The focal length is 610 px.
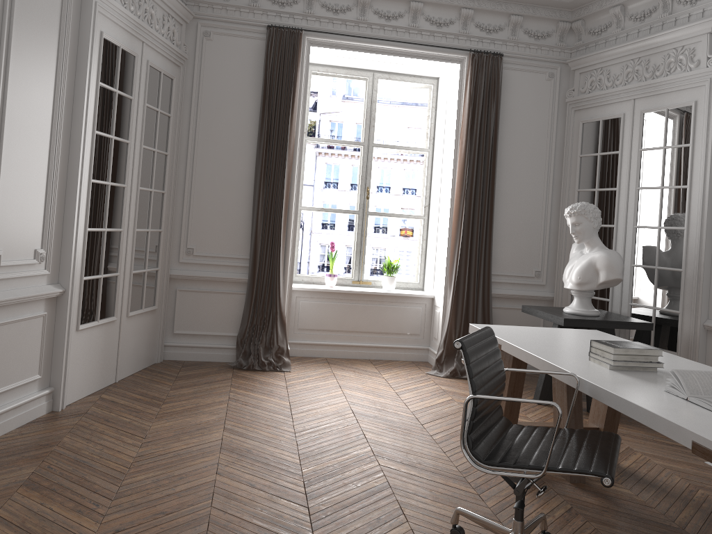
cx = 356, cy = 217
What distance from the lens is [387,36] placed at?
19.4 feet

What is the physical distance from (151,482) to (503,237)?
13.5 feet

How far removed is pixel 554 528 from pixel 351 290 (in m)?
3.54

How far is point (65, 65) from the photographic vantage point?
152 inches

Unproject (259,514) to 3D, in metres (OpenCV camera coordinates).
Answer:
(-0.43, 1.33, 2.76)

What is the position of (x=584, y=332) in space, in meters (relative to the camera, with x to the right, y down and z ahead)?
(1.49, 0.75, 4.01)

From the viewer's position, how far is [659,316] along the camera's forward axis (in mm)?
5029

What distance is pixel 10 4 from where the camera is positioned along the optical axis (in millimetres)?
3344

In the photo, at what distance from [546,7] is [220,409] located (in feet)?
15.7

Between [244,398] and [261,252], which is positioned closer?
[244,398]

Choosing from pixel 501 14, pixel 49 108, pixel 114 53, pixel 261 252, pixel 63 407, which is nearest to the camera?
pixel 49 108

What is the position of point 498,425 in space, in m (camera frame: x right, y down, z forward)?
(0.60, 0.88, 2.58)

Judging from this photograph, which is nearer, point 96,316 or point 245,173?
point 96,316

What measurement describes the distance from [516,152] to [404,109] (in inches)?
144

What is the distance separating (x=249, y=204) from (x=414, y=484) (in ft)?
10.5

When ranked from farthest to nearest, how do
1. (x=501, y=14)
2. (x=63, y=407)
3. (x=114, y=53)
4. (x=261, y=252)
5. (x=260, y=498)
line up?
(x=501, y=14) > (x=261, y=252) > (x=114, y=53) > (x=63, y=407) > (x=260, y=498)

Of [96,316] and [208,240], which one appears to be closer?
[96,316]

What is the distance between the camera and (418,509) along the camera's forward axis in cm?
293

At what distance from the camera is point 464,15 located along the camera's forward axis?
19.6ft

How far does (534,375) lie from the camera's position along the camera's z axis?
237 inches

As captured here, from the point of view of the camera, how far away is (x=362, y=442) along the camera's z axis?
12.4 feet

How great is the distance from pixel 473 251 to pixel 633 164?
161cm

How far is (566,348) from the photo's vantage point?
3314mm
